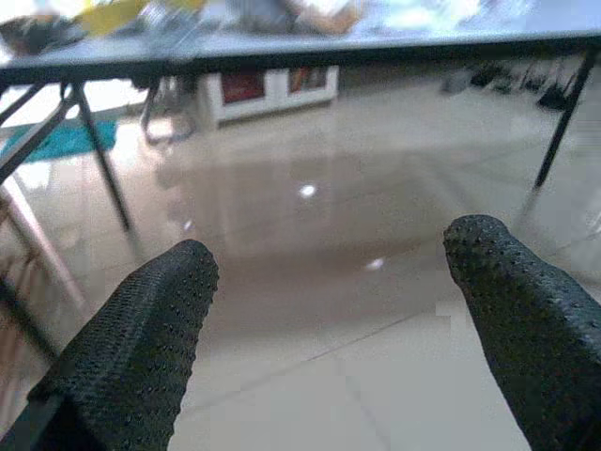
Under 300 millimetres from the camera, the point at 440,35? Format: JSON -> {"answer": false}
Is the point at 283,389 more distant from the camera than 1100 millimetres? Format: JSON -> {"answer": false}
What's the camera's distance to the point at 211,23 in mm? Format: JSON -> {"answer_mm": 476}
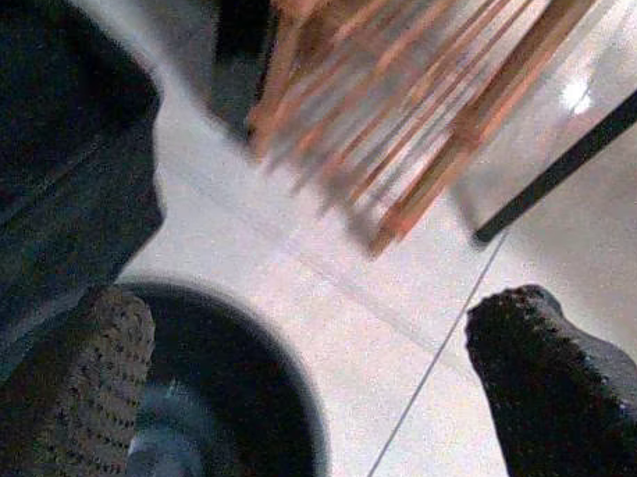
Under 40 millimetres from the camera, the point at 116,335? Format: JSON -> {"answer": false}
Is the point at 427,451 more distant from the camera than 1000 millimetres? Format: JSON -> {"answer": false}
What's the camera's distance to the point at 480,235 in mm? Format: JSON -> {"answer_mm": 817}
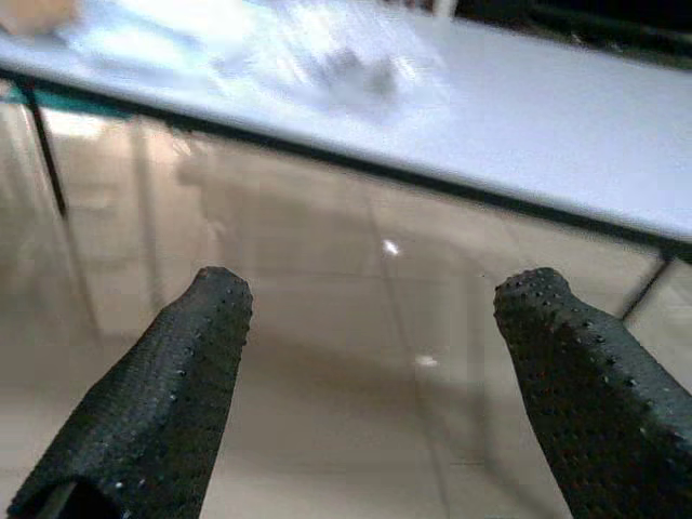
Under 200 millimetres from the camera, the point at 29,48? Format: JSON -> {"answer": false}
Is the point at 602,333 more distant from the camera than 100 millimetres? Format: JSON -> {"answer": false}
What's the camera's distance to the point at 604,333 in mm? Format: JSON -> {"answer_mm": 70}
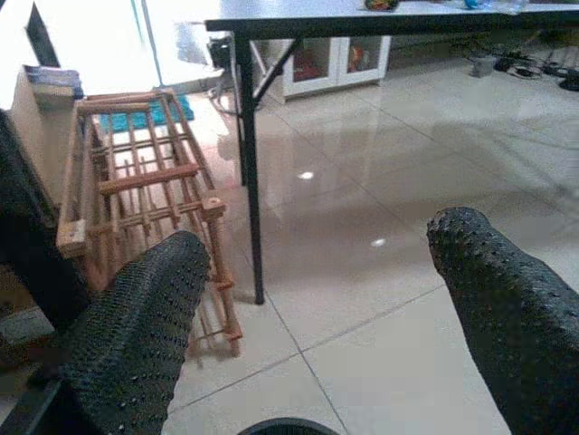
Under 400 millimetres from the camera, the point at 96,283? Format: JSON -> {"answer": false}
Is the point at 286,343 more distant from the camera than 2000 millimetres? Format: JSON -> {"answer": false}
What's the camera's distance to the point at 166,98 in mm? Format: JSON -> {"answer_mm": 875}
